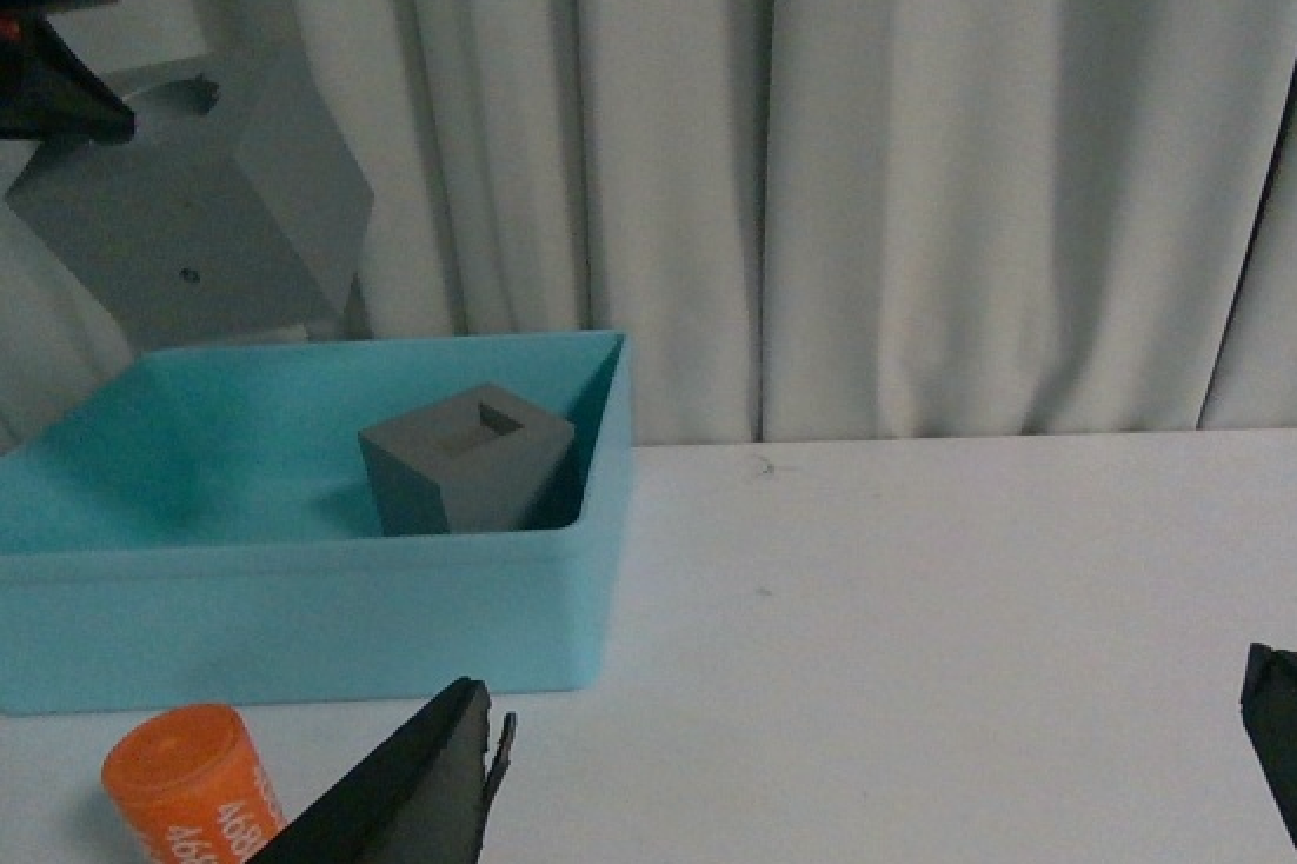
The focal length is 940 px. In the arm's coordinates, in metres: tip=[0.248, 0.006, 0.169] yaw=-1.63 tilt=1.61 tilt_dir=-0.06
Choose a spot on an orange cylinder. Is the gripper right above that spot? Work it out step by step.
Orange cylinder: pixel (184, 780)
Spot straight below the gripper: below the image
Offset right in the image ~ -0.214 m
Offset up in the image ~ 0.161 m
Image right, in the arm's axes = (cos(yaw), sin(yaw)) = (cos(-1.63), sin(-1.63)) = (-0.059, -0.998)
Image up, in the arm's axes = (-sin(yaw), cos(yaw)) = (0.998, -0.059)
Move = offset right * image right + offset up * image up = -0.214 * (-0.059, -0.998) + 0.161 * (0.998, -0.059) = (0.173, 0.204) m
Goal = tip + move = (0.248, 0.006) + (0.173, 0.204) = (0.421, 0.210) m
Length of the move = sqrt(0.173**2 + 0.204**2) = 0.267 m
Lined up (within 0.02 m)? 0.267 >= 0.02, so no
